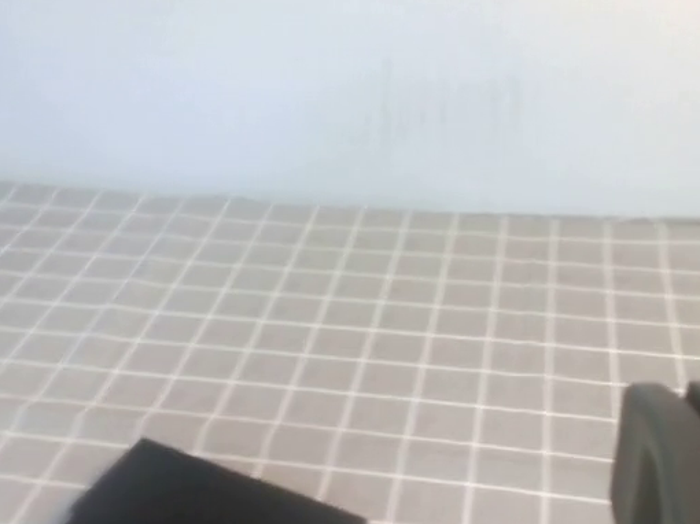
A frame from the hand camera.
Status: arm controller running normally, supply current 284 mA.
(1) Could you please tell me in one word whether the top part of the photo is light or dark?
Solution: Light
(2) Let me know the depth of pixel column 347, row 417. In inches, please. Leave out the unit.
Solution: 23.4
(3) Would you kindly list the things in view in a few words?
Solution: Pale wall, beige grid-patterned surface, flat black object, dark grey rounded part
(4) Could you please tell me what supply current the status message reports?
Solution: The reported supply current is 284 mA.
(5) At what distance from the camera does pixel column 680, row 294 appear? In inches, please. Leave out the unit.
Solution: 27.3
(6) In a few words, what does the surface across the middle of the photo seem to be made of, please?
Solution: Possibly fabric, or else tile
